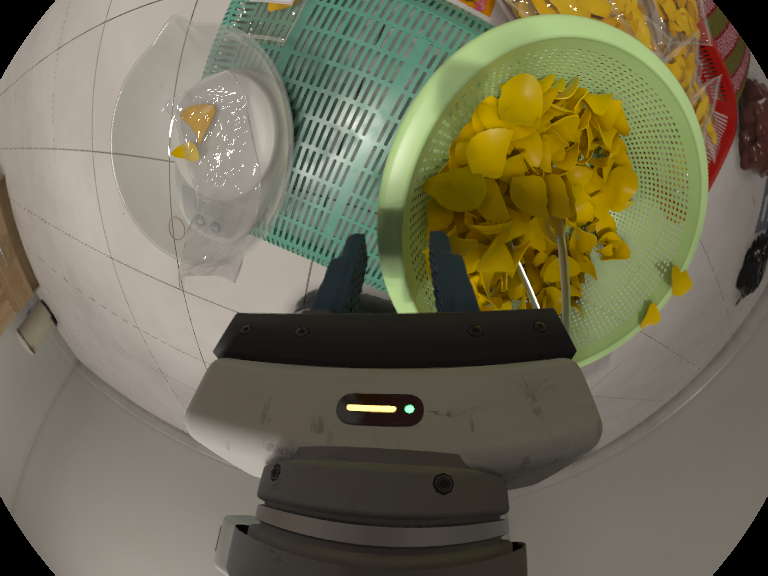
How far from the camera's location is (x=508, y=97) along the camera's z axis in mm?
125

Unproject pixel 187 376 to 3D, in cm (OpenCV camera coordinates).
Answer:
(-73.5, 33.1, 75.4)

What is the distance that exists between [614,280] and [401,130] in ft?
0.957

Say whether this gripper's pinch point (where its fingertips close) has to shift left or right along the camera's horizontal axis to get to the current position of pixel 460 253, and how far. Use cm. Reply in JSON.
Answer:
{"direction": "right", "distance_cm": 4.6}

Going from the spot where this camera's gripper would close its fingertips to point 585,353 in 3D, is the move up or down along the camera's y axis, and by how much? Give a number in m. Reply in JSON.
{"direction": "down", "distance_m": 0.100}

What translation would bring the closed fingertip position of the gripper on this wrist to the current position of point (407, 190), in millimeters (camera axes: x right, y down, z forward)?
(5, -29, -21)

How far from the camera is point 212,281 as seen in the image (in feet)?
1.501

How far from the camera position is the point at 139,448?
1.145m

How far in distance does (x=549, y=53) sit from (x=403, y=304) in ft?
0.672

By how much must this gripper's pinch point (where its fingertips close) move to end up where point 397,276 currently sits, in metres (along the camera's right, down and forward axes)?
(0.000, 0.018, 0.014)

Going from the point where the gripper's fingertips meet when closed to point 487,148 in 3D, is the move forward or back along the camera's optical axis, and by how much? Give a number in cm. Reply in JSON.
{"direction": "back", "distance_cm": 2.2}

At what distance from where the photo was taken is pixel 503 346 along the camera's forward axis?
65 mm

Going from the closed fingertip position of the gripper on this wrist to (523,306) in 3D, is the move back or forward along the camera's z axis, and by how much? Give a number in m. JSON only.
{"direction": "forward", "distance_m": 0.087}

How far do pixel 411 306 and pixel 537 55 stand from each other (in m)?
0.197

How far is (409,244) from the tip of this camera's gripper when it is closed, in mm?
19

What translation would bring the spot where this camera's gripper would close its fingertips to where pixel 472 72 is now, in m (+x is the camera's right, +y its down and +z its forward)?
(0.036, -0.082, -0.066)

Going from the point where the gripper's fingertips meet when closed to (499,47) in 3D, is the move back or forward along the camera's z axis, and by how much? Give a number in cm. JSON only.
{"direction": "back", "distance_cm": 7.7}

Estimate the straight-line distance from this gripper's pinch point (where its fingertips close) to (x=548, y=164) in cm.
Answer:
14.1

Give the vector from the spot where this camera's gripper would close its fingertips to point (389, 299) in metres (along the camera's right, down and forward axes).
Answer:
(0.001, 0.046, 0.291)

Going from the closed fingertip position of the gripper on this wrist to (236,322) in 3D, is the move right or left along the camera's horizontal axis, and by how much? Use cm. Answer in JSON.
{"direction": "left", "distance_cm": 5.9}
